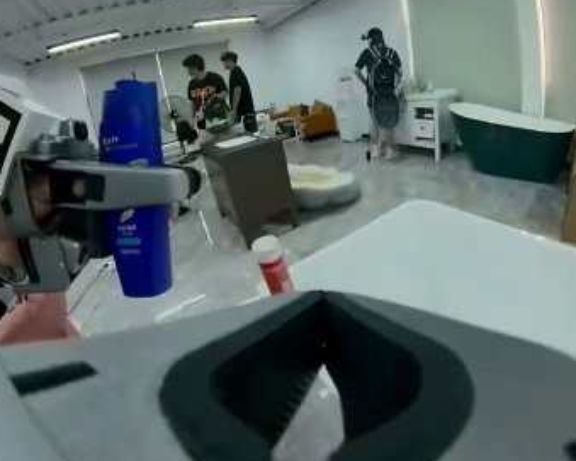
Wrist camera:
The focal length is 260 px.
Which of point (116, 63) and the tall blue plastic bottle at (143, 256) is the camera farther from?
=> point (116, 63)
